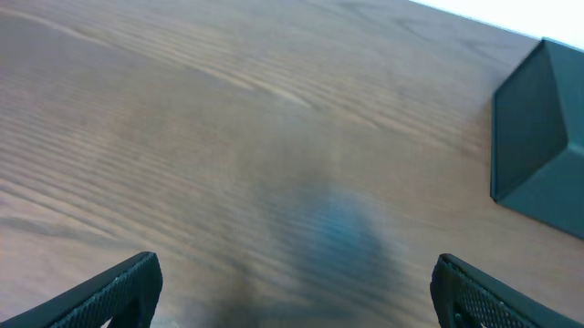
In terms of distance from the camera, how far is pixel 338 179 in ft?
0.845

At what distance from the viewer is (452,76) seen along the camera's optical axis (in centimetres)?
39.0

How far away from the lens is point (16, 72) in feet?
0.865

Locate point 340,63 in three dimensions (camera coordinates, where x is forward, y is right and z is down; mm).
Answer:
(361, 56, -123)

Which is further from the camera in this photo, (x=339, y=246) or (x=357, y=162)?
(x=357, y=162)

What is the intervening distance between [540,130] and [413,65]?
0.596ft

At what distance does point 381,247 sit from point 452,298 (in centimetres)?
14.7

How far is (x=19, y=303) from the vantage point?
16.6cm

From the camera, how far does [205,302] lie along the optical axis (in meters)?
0.183

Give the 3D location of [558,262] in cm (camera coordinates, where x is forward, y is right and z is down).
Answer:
(24.6, 22.2, 8.3)

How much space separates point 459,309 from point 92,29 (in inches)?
15.73

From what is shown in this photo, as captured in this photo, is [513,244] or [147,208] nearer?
[147,208]

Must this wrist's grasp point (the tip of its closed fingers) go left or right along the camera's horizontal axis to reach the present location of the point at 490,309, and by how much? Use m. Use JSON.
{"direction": "right", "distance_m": 0.046}

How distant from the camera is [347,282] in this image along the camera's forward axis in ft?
0.675

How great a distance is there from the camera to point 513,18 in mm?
512

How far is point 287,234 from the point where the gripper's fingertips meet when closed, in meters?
0.125

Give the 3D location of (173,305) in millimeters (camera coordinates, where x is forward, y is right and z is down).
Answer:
(179, -73, 86)

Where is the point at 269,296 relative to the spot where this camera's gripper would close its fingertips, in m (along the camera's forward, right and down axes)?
(0.096, -0.015, 0.052)

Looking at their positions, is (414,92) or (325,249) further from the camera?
(414,92)

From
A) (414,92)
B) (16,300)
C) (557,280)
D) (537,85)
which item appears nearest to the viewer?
(16,300)

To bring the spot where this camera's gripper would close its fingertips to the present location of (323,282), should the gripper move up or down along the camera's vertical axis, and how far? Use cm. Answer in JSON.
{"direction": "down", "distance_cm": 4.8}

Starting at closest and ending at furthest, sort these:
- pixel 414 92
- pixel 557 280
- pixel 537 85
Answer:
pixel 557 280, pixel 537 85, pixel 414 92

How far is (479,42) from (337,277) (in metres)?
0.458

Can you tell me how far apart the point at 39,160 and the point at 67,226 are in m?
0.064

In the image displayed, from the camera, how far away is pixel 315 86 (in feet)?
1.073

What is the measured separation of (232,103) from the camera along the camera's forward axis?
288 millimetres

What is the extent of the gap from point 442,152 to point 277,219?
0.187 meters
